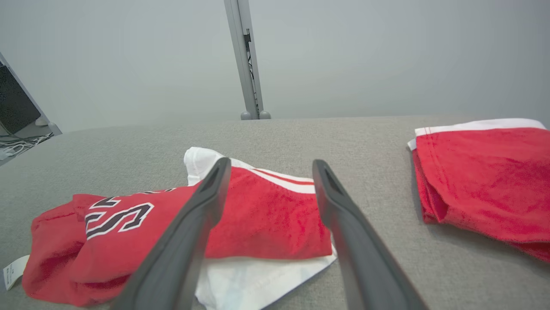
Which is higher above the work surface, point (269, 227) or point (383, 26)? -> Point (383, 26)
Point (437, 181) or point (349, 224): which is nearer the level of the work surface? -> Point (437, 181)
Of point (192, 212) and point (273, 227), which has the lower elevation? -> Point (273, 227)
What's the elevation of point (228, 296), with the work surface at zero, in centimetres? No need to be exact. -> 4 cm
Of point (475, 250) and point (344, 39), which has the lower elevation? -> Point (475, 250)
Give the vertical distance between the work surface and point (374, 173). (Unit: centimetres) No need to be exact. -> 0 cm
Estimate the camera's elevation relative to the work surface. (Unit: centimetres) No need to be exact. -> 19 cm
